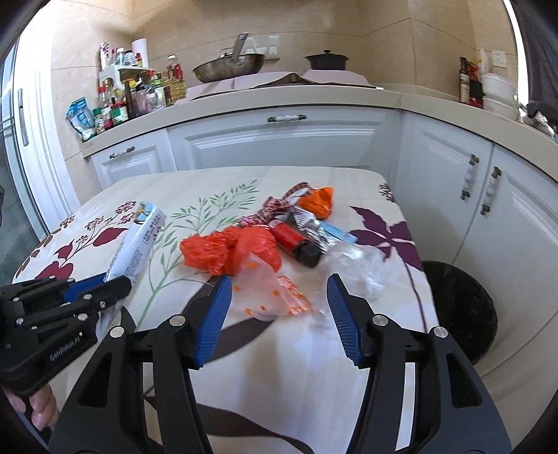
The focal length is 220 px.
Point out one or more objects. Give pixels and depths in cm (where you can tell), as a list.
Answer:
- pan (227, 66): 63.7 cm
- spotted clear bag (269, 300)
- foil wrapper (307, 222): 23.1 cm
- black bin (457, 307)
- orange bag (227, 251): 19.1 cm
- floral tablecloth (279, 384): 11.7 cm

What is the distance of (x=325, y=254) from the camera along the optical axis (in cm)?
17.4

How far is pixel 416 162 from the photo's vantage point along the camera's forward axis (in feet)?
1.956

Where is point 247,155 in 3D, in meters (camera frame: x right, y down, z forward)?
(-0.106, -0.226, 0.672)

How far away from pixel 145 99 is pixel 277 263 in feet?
2.755

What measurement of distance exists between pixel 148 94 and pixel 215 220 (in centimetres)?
75.4

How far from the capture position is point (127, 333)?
6.1 cm

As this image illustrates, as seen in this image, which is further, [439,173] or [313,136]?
[313,136]

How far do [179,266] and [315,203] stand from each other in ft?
0.568

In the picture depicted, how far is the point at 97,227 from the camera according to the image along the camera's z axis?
1.045 feet

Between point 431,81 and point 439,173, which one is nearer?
point 439,173

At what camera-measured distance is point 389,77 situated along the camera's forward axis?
0.741 metres

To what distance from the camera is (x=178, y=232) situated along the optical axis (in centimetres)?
27.5

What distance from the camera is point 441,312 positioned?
1.307 ft

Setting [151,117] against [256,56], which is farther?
[256,56]

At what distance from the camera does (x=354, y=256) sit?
0.537 ft

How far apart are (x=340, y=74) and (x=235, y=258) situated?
828 millimetres

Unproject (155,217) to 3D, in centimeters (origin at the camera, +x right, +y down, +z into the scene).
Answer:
(-10.9, -0.7, 16.5)
